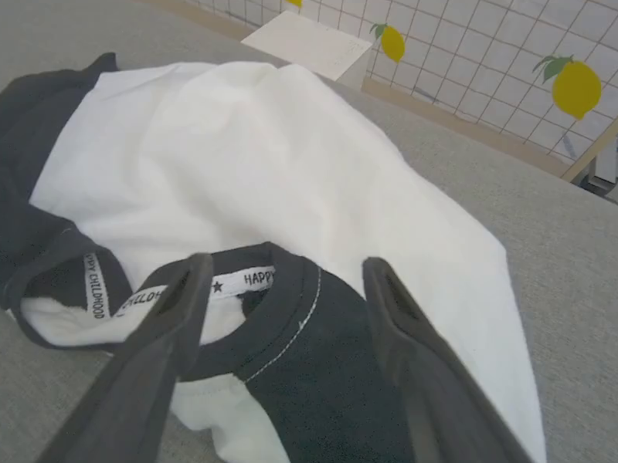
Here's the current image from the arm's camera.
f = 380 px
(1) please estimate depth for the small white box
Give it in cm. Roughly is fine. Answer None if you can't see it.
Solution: 77
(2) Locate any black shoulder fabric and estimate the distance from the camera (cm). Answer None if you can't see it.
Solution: x=335, y=386, 16 centimeters
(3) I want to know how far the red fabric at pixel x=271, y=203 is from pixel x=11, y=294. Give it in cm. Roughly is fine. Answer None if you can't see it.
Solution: None
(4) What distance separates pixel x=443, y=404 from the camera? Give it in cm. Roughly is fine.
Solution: 7
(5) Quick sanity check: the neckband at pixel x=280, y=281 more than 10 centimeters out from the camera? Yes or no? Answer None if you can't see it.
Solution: yes
